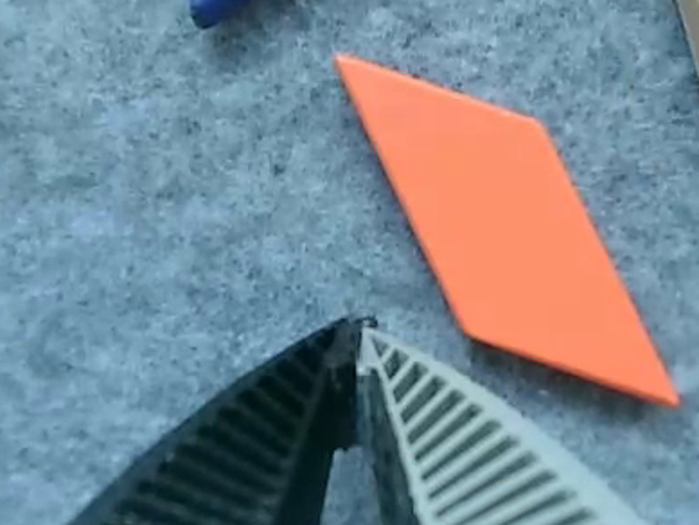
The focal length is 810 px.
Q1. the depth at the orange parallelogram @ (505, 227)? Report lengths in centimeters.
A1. Looks like 12.1 centimeters.

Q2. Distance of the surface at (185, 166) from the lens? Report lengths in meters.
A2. Roughly 0.136 meters.

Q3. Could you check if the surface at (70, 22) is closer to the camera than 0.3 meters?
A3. yes

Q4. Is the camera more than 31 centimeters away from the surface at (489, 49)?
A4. no

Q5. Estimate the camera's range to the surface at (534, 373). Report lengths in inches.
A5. 5.1 inches or so.

